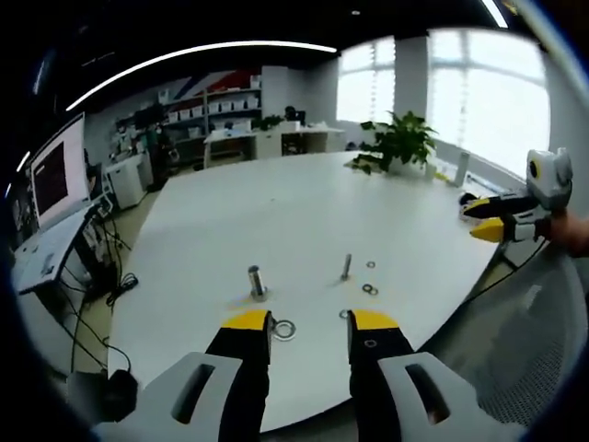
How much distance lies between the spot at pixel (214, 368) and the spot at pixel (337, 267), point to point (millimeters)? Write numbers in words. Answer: Three hundred fifty-two millimetres
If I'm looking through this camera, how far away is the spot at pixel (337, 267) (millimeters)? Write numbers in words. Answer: Three hundred eighty-six millimetres
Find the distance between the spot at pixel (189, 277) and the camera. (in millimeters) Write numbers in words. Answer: Three hundred forty-four millimetres
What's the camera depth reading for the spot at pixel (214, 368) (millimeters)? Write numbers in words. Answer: Forty-nine millimetres
